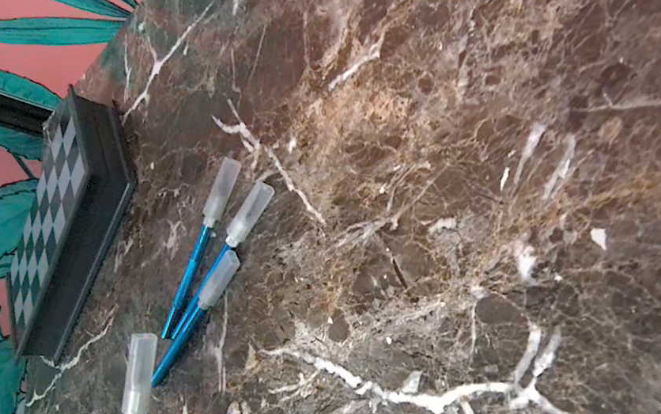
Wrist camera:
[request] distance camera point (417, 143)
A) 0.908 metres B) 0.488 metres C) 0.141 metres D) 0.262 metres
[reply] D
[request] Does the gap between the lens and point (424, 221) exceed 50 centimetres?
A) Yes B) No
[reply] B
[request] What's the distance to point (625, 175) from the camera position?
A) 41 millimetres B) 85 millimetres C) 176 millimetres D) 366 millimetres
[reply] C
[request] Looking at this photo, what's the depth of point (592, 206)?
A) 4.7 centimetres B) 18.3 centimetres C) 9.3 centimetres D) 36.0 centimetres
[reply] B
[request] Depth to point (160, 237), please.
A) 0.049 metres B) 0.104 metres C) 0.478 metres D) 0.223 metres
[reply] C
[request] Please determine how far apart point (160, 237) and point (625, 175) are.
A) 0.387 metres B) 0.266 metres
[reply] A
